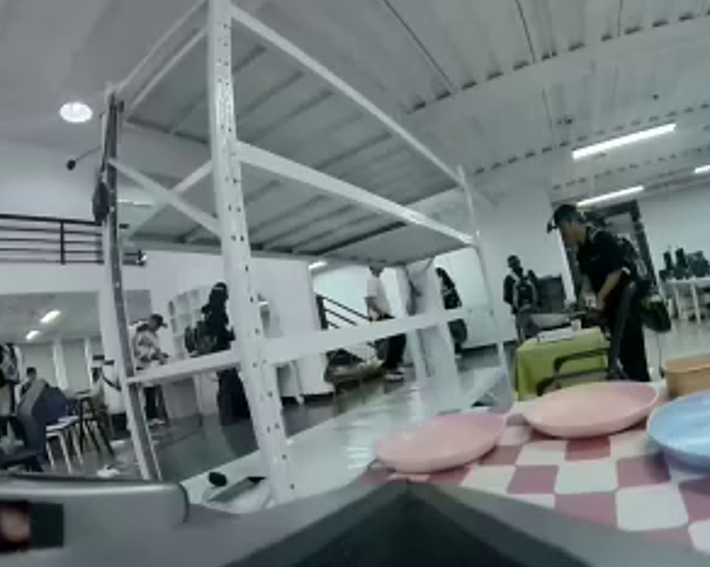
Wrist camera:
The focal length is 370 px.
[request] Is distance camera to the point at 370,470 smaller than 0.87 metres? Reply YES or NO.
[reply] YES.
[request] Does the point at 356,100 lie farther from the camera than the point at 186,388? Reply YES or NO.
[reply] NO.
[request] Which one's further back, the point at 117,322 or the point at 331,64?
[reply] The point at 331,64.
[request] depth of the point at 477,181
[reply] 4.76 metres.
[request] What is the direct line distance between the point at 117,322 and the point at 370,470?
[reply] 0.82 metres.
[request] The point at 356,100 from the point at 147,225, distance?
[reply] 0.80 metres.
[request] Need depth of the point at 147,225 from the camera.
[reply] 1.01 metres.
